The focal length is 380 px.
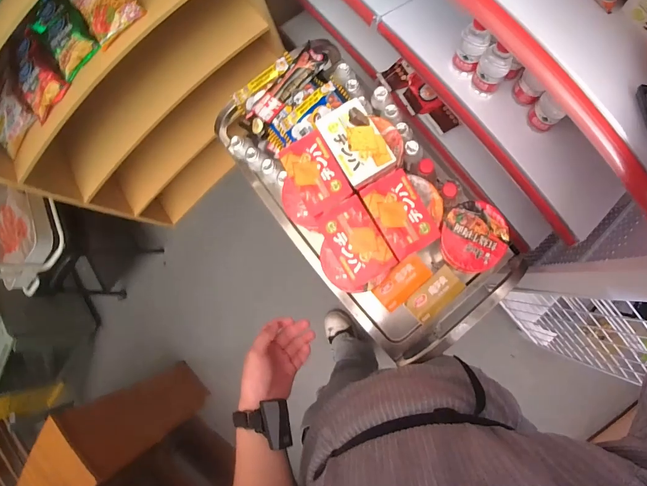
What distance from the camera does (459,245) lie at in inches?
27.07

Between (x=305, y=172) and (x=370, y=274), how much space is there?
224mm

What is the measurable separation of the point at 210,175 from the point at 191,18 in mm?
766

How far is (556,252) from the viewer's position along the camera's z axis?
1014 millimetres

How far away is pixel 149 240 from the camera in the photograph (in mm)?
1699

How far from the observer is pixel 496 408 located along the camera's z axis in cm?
44.5

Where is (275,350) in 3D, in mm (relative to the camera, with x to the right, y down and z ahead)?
(-81, 167, 579)

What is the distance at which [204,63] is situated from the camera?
3.496 feet

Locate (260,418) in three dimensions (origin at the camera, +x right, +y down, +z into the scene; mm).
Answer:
(-98, 234, 472)

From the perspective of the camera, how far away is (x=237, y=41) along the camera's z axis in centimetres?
105.9

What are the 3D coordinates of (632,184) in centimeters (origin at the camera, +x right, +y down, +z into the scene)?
(39.3, -7.2, 36.6)

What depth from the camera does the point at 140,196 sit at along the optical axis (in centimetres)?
135.2

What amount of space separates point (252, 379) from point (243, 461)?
0.390 ft

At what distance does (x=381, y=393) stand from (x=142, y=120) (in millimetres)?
1070

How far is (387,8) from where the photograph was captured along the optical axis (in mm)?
758

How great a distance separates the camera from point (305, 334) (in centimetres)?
57.7
